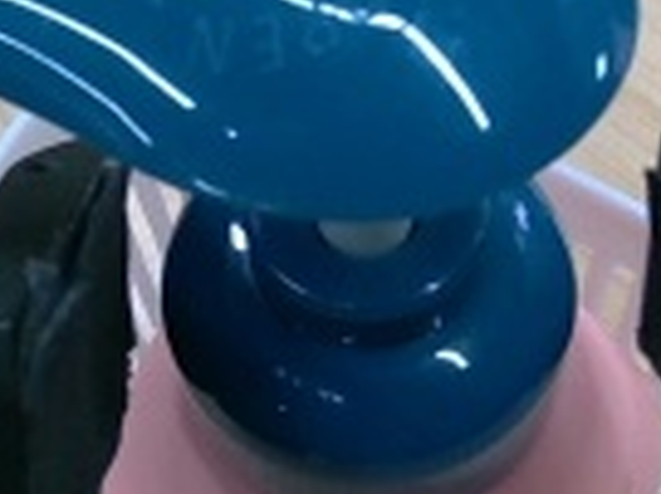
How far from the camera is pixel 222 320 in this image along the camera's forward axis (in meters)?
0.084

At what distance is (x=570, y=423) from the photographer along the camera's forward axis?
99 mm

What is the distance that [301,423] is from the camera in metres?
0.080

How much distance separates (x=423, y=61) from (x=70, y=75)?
0.018 m

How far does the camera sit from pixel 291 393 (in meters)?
0.080

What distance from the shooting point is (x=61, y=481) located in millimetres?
77

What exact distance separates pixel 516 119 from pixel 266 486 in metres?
0.047

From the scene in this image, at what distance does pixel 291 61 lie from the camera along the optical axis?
0.054 metres

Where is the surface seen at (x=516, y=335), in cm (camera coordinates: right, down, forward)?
(1.4, 0.7, 8.2)

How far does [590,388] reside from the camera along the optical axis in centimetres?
10.1

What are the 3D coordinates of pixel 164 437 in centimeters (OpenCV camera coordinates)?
(-1.6, 1.8, 10.5)

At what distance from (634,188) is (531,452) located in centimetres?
17.5

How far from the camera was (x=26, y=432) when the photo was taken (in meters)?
0.070

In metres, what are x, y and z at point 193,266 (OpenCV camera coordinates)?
(-0.011, 0.001, 0.087)

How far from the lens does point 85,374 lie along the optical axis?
81mm
